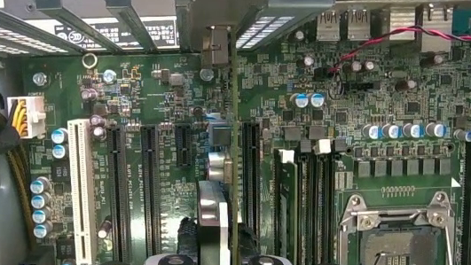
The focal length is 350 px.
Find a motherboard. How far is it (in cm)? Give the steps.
Position in the image: (350, 164)
Edge pixels: (47, 129), (463, 178)
Apparent span = sqrt((463 - 47)^2 + (178 - 129)^2) = 419 px
Physical span: about 26.5 cm
Distance from the camera = focal length * physical span / apparent span = 350 * 26.5 / 419 = 22.1 cm
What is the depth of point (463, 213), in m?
0.225
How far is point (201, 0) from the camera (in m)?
0.101
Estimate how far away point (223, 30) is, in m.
0.134
